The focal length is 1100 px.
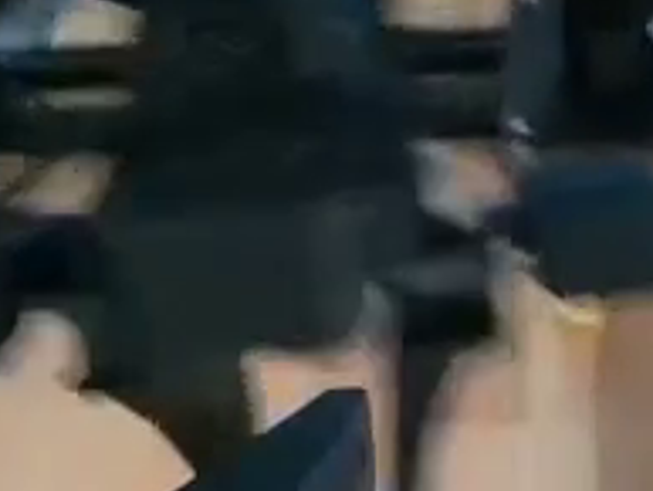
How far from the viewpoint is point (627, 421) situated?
467 millimetres

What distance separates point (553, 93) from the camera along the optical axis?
57.1 centimetres

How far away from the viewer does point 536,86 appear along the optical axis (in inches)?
22.66

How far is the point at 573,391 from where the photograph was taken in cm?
48.4

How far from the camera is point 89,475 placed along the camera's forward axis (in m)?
0.52

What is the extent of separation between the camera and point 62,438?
533 millimetres

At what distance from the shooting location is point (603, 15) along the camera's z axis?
0.54 metres

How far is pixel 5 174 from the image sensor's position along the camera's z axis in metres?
0.66

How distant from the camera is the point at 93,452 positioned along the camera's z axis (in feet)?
1.72
